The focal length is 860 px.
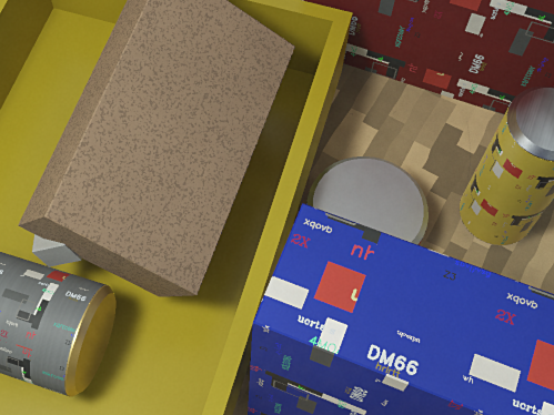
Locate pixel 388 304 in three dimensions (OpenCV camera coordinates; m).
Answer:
(0.049, 0.043, 0.384)

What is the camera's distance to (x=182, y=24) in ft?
1.81

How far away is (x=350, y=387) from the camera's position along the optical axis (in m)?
0.41

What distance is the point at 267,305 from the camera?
1.250 feet

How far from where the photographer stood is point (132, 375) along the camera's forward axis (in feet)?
1.90

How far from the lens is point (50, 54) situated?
2.265 ft

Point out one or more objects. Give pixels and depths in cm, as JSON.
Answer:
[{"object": "can", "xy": [526, 163], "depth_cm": 53.1}]

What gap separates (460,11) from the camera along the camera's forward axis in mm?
602

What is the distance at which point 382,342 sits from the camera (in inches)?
14.82

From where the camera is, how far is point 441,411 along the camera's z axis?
384mm

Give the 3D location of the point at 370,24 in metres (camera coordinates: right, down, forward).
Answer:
(0.070, -0.137, 0.647)
